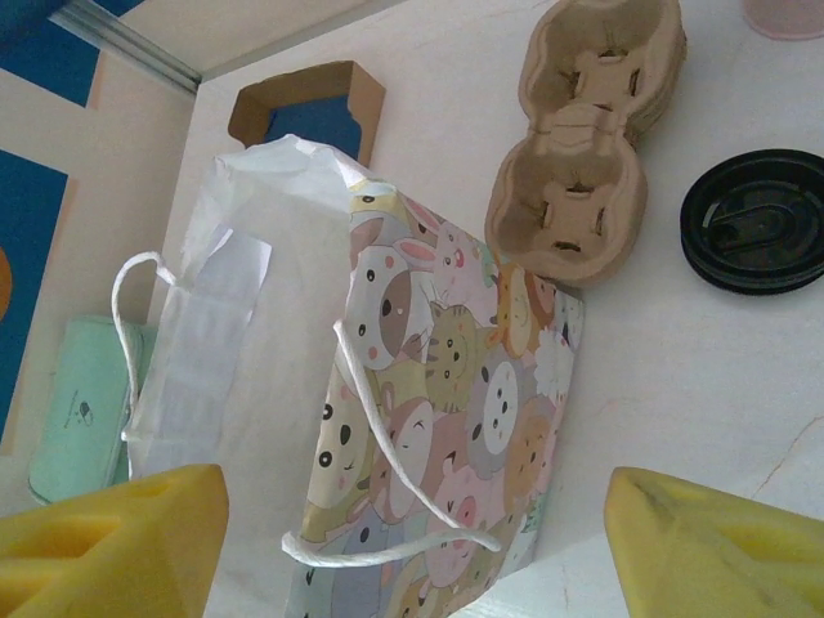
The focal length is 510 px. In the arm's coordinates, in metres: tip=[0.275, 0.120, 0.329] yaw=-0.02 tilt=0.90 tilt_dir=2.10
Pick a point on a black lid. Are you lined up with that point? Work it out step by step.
Black lid: at (753, 211)
Where the gripper would land if it went straight down: (665, 459)
Gap right in the image: about 0.074 m
Gap up in the image: about 0.156 m
Image right, in the arm's axes = (cos(yaw), sin(yaw)) = (cos(-0.02), sin(-0.02)) = (1.000, -0.020)
Image up, in the arm's axes = (-sin(yaw), cos(yaw)) = (0.020, 1.000)
Move = gap right * image right + gap up * image up = 0.074 * (1.000, -0.020) + 0.156 * (0.020, 1.000) = (0.077, 0.155) m
Target = tip + move = (0.275, 0.120) + (0.077, 0.155) = (0.352, 0.275) m
Length of the move = sqrt(0.077^2 + 0.155^2) = 0.173 m
Lined up (within 0.02 m)? 0.173 >= 0.02, so no
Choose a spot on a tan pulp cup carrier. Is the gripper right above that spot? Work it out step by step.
Tan pulp cup carrier: at (605, 58)
Where the gripper would land if it went straight down: (665, 459)
Gap right in the image: about -0.001 m
Gap up in the image: about 0.301 m
Image right, in the arm's axes = (cos(yaw), sin(yaw)) = (cos(-0.02), sin(-0.02)) = (1.000, -0.020)
Image up, in the arm's axes = (-sin(yaw), cos(yaw)) = (0.020, 1.000)
Move = gap right * image right + gap up * image up = -0.001 * (1.000, -0.020) + 0.301 * (0.020, 1.000) = (0.005, 0.301) m
Target = tip + move = (0.275, 0.120) + (0.005, 0.301) = (0.280, 0.421) m
Length of the move = sqrt(0.005^2 + 0.301^2) = 0.301 m
Lined up (within 0.02 m)? 0.301 >= 0.02, so no
